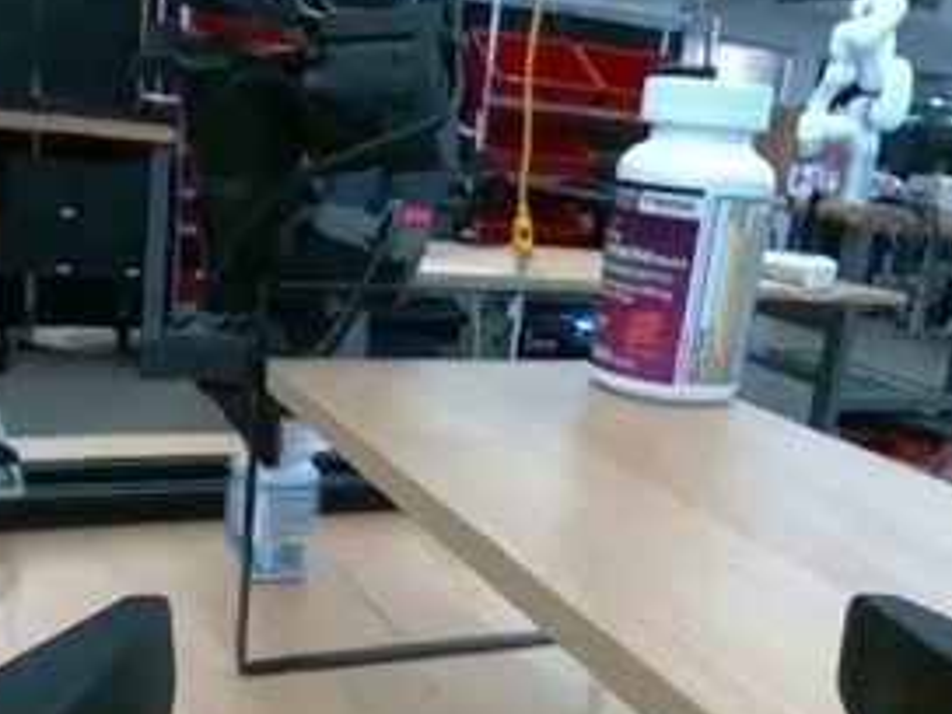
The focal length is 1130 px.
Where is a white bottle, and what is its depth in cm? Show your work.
Position in the image: (691, 222)
Edge pixels: (607, 228), (763, 250)
Span in the image = √((763 − 607)² + (250 − 228)²) = 158 px
Real span ≈ 6.4 cm
Distance from the camera = focal length × real span / span in the image = 1130 × 6.4 / 158 = 45.8 cm
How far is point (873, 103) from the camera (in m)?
3.098
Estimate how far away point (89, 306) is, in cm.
367.0
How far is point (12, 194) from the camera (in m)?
3.491
